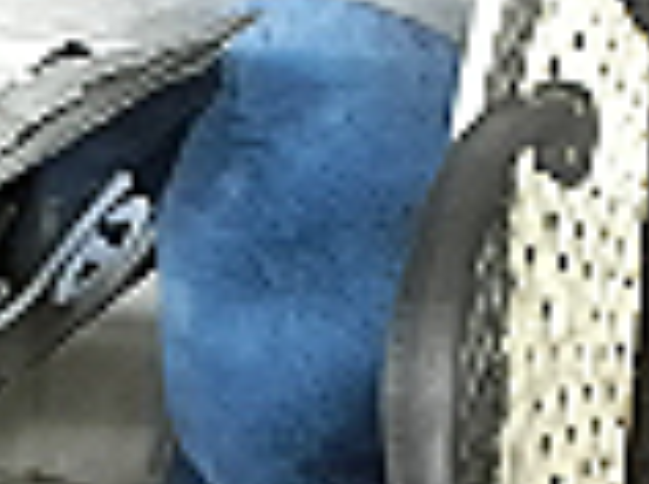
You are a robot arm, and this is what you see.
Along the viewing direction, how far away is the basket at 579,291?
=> approximately 24.3 centimeters
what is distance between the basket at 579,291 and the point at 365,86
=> approximately 10.6 centimeters
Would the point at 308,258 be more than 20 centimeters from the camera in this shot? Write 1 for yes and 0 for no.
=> 1
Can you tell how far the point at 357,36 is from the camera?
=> approximately 27.3 centimeters
